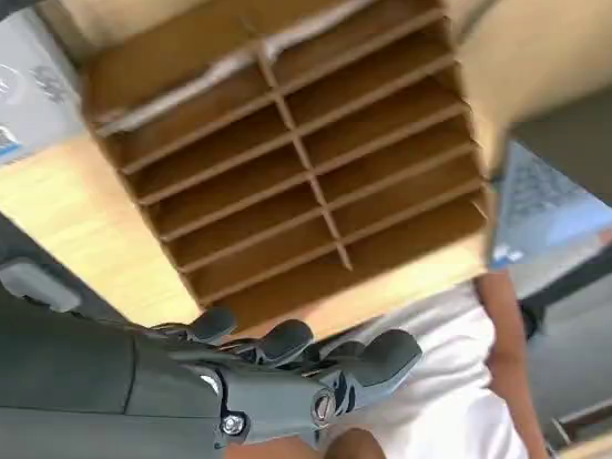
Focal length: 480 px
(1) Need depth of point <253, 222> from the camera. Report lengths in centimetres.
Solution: roughly 30.8 cm
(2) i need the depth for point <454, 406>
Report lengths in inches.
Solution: roughly 29.4 in
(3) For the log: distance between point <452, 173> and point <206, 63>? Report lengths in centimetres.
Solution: roughly 17.0 cm
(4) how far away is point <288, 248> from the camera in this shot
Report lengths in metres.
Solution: roughly 0.315 m
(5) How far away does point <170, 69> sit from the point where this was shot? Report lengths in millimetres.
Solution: roughly 261 mm
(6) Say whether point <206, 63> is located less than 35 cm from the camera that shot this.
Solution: yes
